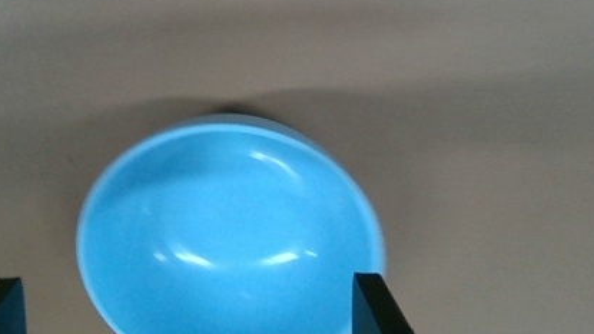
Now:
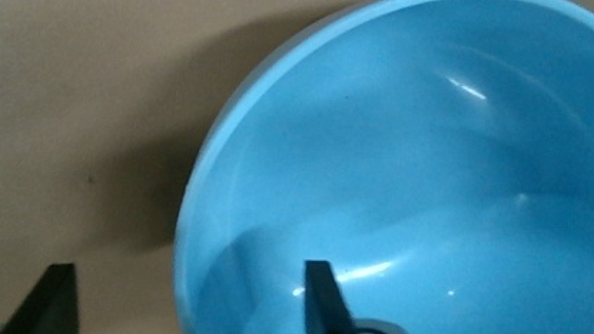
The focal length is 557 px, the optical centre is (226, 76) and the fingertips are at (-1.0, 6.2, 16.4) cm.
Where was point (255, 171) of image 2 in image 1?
[158, 183]
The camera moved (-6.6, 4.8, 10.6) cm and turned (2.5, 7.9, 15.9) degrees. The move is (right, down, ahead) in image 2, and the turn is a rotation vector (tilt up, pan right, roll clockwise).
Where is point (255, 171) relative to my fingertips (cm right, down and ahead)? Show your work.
Same point in image 1: (158, 183)
Lens distortion: small
Without the rotation = (158, 183) rotated by (-2.5, -7.9, -15.9) degrees = (115, 237)
Disparity in x = 115 − 255 = -140 px
Pixels from centre = 115 − 226 = -111 px
Depth = (focal length × move right − pixels from centre × move ahead) ÷ disparity = (557 × (-6.6) − (-111) × 10.6) ÷ (-140) = (-3676.2 − (-1176.6)) ÷ (-140) = -2499.6 ÷ (-140) = 17.9 cm
Right of the camera = (x − centre x) × depth ÷ focal length = (255 − 226) × 17.9 ÷ 557 = 0.9 cm
Down from the camera = (y − centre y) × depth ÷ focal length = (171 − 76) × 17.9 ÷ 557 = 3.1 cm
Offset = (right, down, depth) − fingertips = (0.9, 3.1, 17.9) − (-1.0, 6.2, 16.4) = (1.9, -3.1, 1.5) cm
Is that point where the fingertips would close? no
